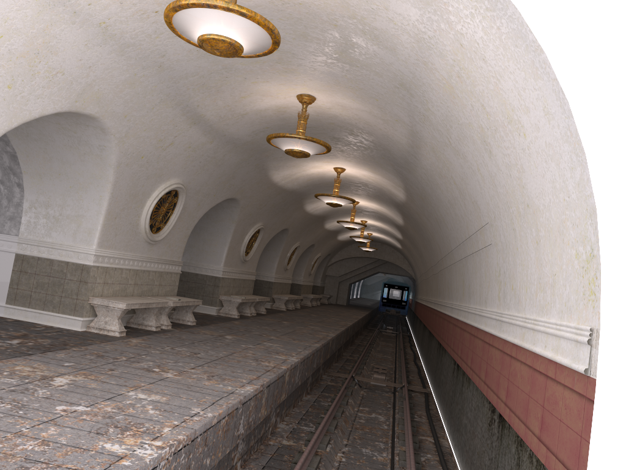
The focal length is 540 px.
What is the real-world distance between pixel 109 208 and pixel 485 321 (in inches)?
220

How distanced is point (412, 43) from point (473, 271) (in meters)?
3.86

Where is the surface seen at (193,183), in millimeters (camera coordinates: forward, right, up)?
(10287, -2268, 969)

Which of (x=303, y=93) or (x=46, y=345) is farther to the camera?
(x=303, y=93)

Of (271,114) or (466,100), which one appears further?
(271,114)

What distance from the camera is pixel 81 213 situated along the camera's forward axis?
815cm

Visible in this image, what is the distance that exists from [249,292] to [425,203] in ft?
25.0

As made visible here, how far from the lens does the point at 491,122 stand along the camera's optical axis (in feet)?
15.1

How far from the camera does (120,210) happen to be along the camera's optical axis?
8504mm

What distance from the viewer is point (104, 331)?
26.3 ft

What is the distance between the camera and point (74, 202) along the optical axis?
8171 millimetres

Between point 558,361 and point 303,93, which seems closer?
point 558,361

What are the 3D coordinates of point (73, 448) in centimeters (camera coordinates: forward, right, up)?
(337, -149, -133)

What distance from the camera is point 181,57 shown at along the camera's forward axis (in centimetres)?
666

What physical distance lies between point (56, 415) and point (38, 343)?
9.84 feet

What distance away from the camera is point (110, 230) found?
8.41 meters

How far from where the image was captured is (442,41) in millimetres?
4480

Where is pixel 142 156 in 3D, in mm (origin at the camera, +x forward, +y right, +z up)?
(8233, -2585, 1193)

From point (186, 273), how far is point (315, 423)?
6633mm

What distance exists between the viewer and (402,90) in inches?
250

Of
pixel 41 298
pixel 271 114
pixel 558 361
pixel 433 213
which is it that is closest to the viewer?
pixel 558 361

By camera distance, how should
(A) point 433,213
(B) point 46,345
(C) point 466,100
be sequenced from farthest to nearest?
(A) point 433,213
(B) point 46,345
(C) point 466,100

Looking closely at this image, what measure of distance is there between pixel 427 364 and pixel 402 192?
22.1ft
